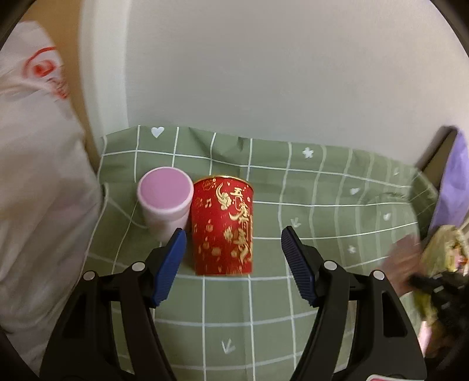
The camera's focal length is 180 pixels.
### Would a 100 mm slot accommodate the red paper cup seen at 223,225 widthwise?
Yes

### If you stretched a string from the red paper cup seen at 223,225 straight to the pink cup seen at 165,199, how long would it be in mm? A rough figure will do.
About 52 mm

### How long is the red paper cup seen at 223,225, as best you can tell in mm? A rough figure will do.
About 84 mm

